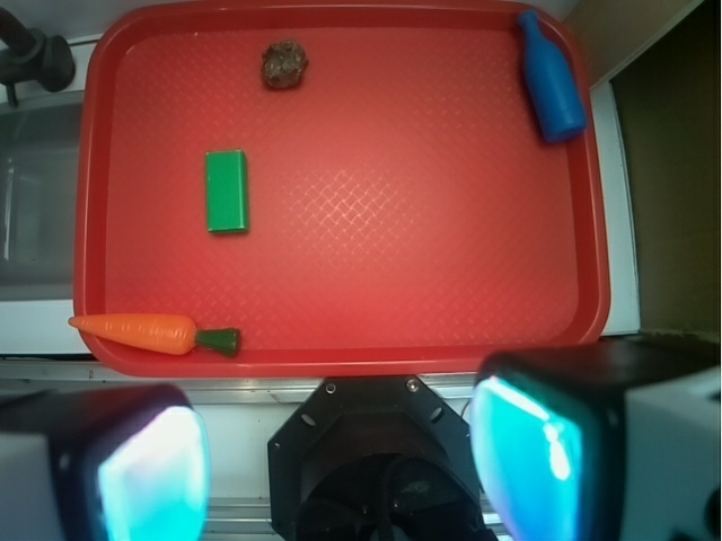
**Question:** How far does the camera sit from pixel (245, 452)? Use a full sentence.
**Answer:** In camera coordinates, pixel (245, 452) has a depth of 10.7 inches.

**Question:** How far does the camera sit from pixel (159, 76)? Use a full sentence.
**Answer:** In camera coordinates, pixel (159, 76) has a depth of 11.5 inches.

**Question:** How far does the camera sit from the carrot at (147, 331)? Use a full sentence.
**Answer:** In camera coordinates, the carrot at (147, 331) has a depth of 9.9 inches.

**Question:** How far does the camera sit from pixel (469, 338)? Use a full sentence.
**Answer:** In camera coordinates, pixel (469, 338) has a depth of 11.0 inches.

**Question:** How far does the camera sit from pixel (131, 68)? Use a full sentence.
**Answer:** In camera coordinates, pixel (131, 68) has a depth of 11.5 inches.

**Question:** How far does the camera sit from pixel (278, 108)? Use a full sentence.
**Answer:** In camera coordinates, pixel (278, 108) has a depth of 11.4 inches.

